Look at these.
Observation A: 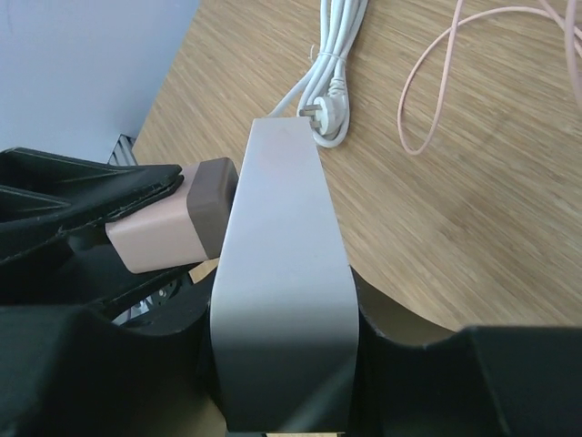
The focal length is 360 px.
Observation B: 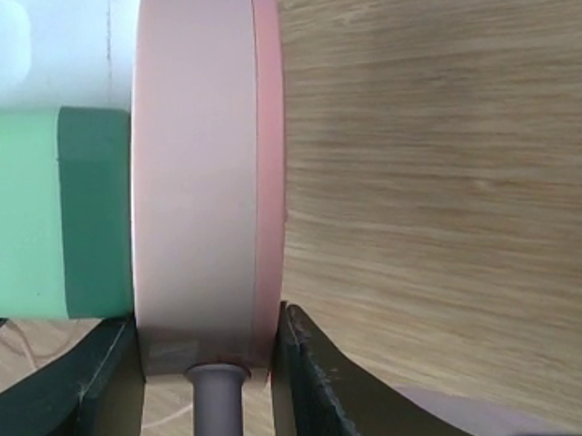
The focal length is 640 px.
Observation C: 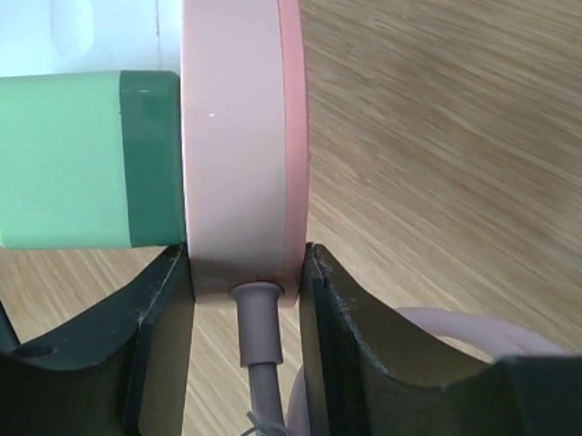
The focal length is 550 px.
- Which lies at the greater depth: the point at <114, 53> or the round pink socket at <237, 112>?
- the point at <114, 53>
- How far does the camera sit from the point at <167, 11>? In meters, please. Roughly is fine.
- 0.14 meters
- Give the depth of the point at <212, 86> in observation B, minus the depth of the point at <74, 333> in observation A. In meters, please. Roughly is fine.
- 0.09 meters
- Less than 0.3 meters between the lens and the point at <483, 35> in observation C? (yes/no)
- yes
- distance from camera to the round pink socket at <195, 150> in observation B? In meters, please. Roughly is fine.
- 0.12 meters
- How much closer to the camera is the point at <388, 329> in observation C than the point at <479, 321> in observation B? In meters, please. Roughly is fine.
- 0.14 meters
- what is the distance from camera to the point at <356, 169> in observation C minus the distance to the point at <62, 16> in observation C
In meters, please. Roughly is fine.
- 0.15 meters
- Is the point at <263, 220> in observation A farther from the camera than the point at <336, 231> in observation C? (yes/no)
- no
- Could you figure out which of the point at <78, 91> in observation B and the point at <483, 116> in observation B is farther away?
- the point at <483, 116> in observation B
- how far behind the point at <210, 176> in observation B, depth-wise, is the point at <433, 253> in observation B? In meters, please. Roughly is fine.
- 0.12 meters
